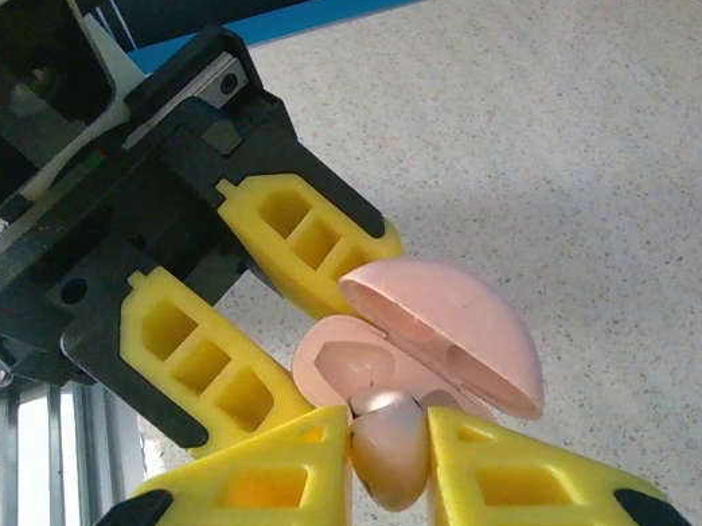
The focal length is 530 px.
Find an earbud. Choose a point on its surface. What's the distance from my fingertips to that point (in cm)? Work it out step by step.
Where the fingertips would meet: at (389, 433), depth: about 9.3 cm
Earbud: at (389, 440), depth: about 8.4 cm
Forward = object depth - fingertip depth = 8.4 - 9.3 = -0.9 cm
Right of the fingertips: about 0.0 cm
Down from the fingertips: about -0.2 cm
Straight-line distance = sqrt(forward^2 + right^2 + down^2) = sqrt((-0.9)^2 + 0.0^2 + (-0.2)^2) = 0.9 cm
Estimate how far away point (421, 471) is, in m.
0.09
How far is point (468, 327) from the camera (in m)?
0.10
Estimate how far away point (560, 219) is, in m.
0.45
